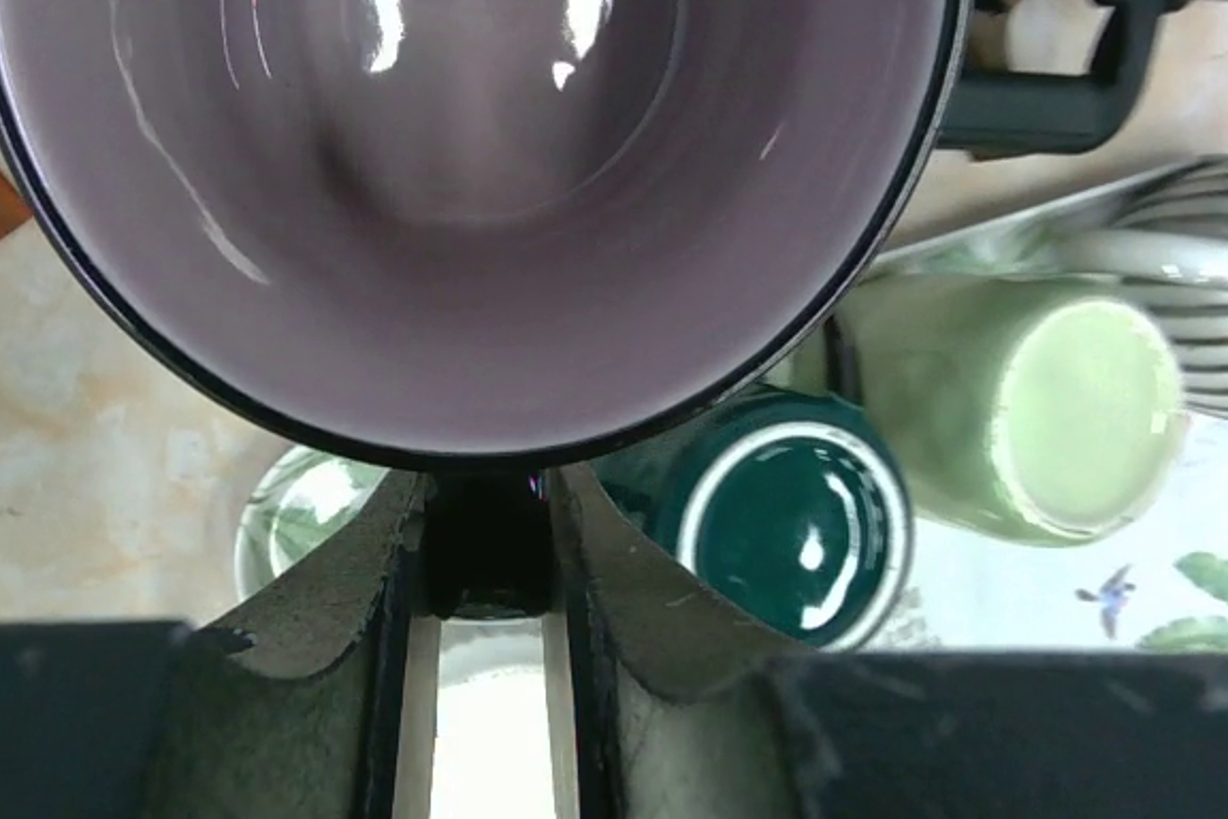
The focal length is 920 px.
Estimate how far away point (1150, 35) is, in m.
0.320
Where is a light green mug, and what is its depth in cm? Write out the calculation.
Location: (1020, 374)
Edge pixels: (1011, 280), (1011, 540)
Size in pixels = 540 − 280 = 260 px
Physical size ≈ 7.7 cm
Depth = focal length × physical size / size in pixels = 920 × 7.7 / 260 = 27.2 cm
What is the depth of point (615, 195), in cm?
14.9
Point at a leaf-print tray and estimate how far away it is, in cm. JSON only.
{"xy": [1214, 572], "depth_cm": 40.7}
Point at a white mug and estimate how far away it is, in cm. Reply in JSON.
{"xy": [1214, 250], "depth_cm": 31.2}
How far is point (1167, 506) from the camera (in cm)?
39.6
